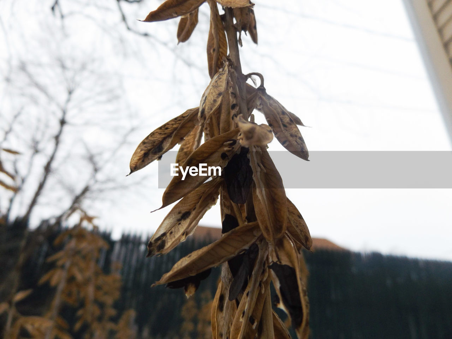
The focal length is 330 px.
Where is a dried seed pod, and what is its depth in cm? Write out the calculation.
Position in the image: (213, 253)
Edges: (153, 285), (258, 229)
Size in the image = sqrt((258 - 153)^2 + (285 - 229)^2) = 119 px
Physical size: about 5.2 cm
Depth = focal length * physical size / size in the image = 330 * 5.2 / 119 = 14.4 cm
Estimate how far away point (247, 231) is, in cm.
14.7
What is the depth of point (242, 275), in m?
0.145
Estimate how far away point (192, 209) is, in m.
0.166
